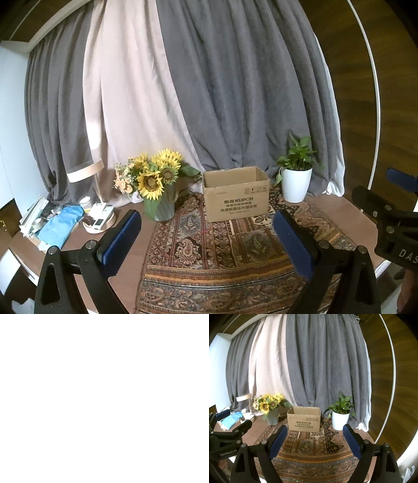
Please determine how far apart the patterned rug at (313, 450) and the open cardboard box at (304, 419) are.
Approximately 0.215m.

Distance of the white potted plant at (340, 416) relative to the surface at (283, 386)?
I'd say 0.527m.

Need to know how much deeper the open cardboard box at (304, 419) is than the patterned rug at (313, 450).
Roughly 0.124m.

